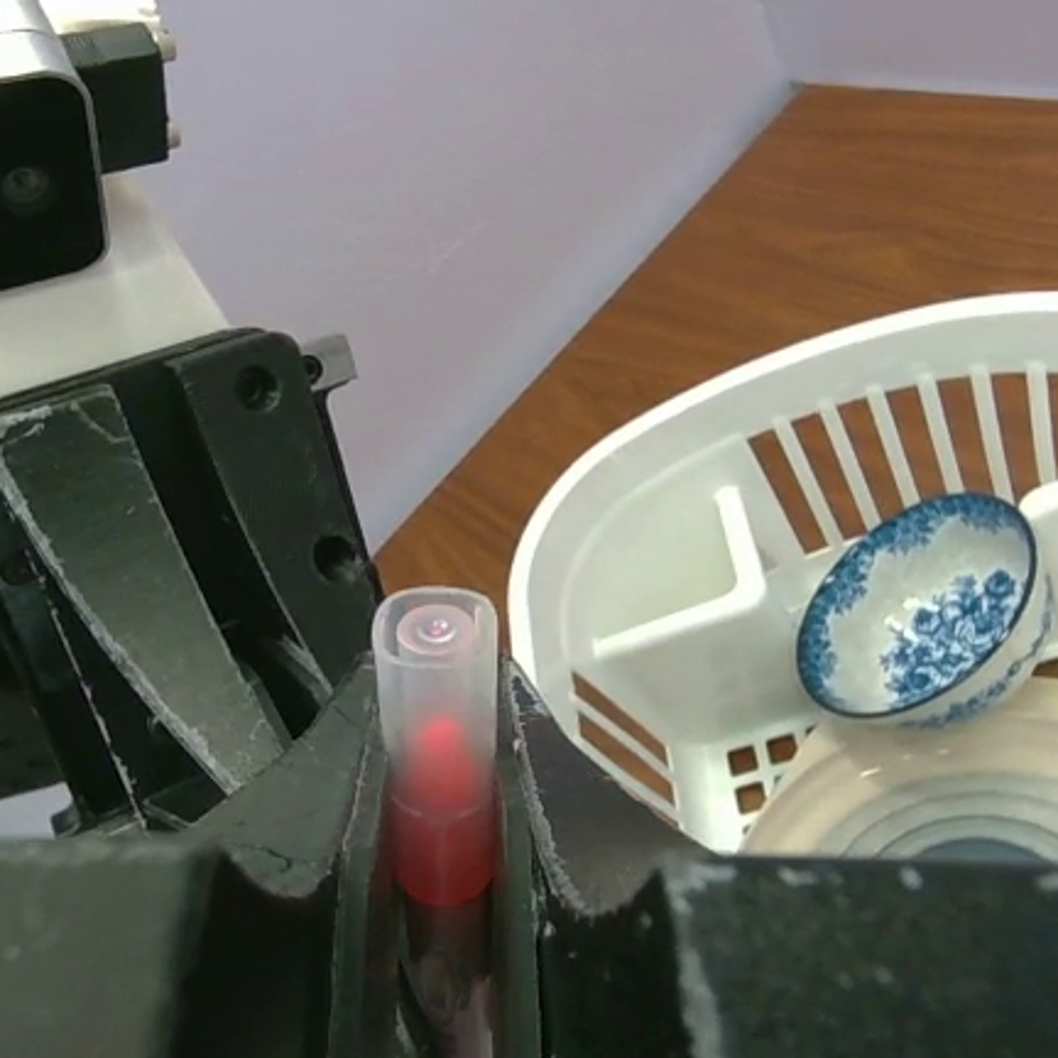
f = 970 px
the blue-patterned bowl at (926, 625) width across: 11.7cm
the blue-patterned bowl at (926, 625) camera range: 46.4cm
